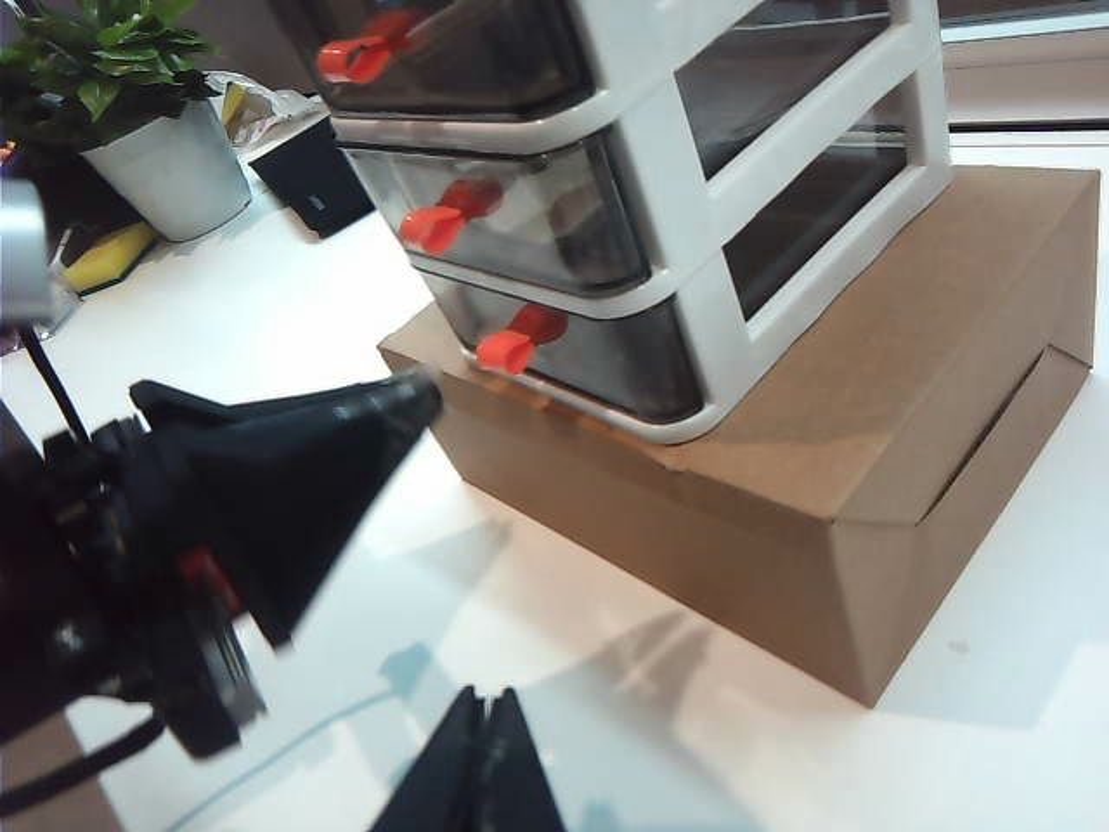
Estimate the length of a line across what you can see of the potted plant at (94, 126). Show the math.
Actual span ≈ 21.1 cm
Opposite edges: (21, 147), (213, 94)
Span in pixels = √((213 − 21)² + (147 − 94)²) = 199 px
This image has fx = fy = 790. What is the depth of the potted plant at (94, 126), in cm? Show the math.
Distance from the camera = focal length × actual span ÷ span in pixels = 790 × 21.1 ÷ 199 = 83.8 cm
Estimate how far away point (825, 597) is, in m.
0.227
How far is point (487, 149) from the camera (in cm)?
21.2
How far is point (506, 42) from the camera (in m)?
0.187
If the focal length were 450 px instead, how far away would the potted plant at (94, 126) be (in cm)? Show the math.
Distance from the camera = focal length × actual span ÷ span in pixels = 450 × 21.1 ÷ 199 = 47.7 cm
